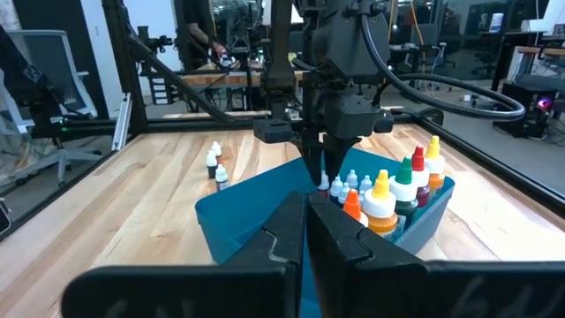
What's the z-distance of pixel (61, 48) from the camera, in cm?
245.4cm.
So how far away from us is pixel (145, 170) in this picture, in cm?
56.6cm.
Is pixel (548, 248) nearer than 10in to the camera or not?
No.
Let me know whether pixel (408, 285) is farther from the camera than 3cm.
Yes.
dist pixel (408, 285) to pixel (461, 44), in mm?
4543mm.
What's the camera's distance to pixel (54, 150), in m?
2.666m.
